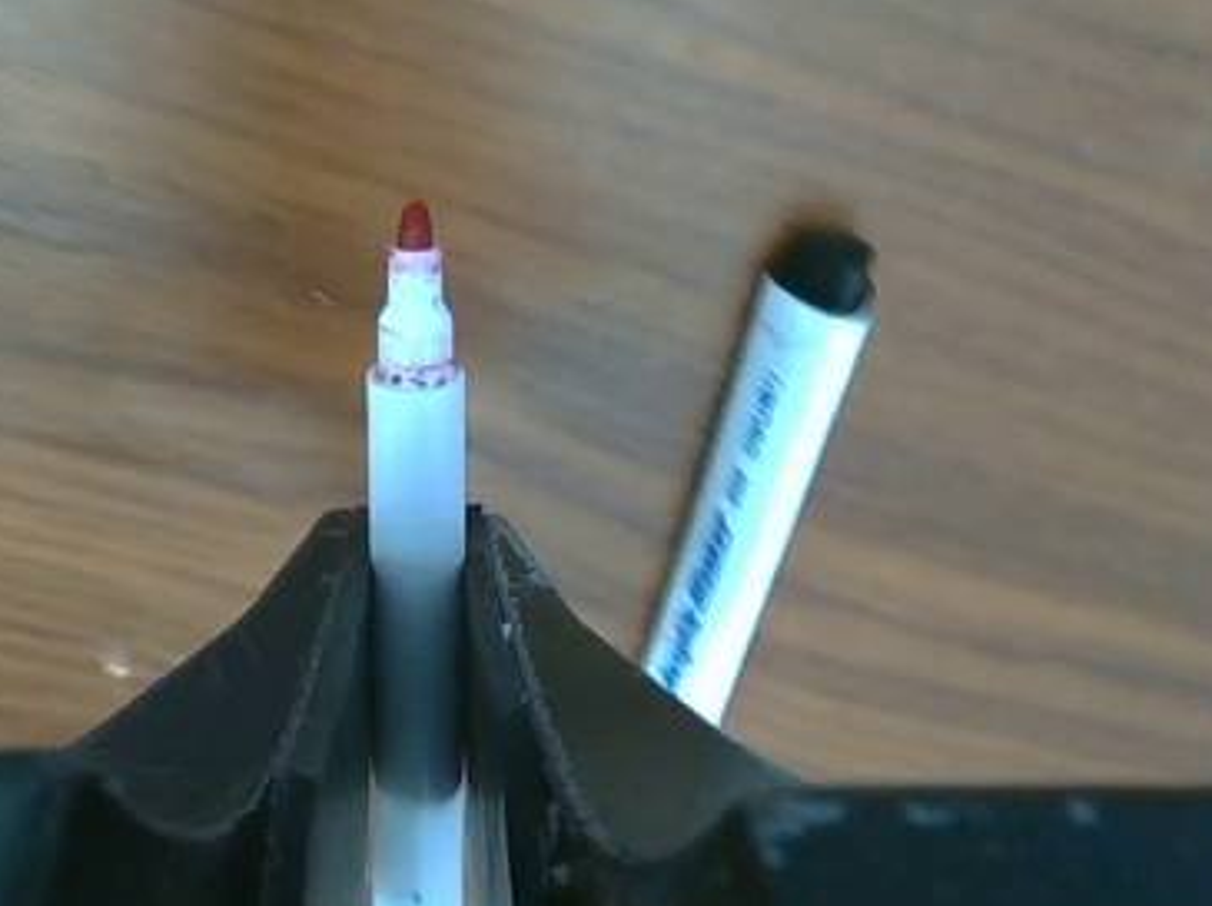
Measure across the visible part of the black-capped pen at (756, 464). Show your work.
Physical span ≈ 1.5 cm
Opposite edges: (704, 445), (813, 486)
Span in pixels = √((813 - 704)² + (486 - 445)²) = 116 px
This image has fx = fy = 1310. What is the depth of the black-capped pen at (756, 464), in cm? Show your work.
Distance = focal length · physical span / span in pixels = 1310 · 1.5 / 116 = 16.9 cm
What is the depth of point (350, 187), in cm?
15.4
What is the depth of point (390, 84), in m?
0.15
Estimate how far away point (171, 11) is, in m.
0.14
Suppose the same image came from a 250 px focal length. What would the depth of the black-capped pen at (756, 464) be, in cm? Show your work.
Distance = focal length · physical span / span in pixels = 250 · 1.5 / 116 = 3.2 cm
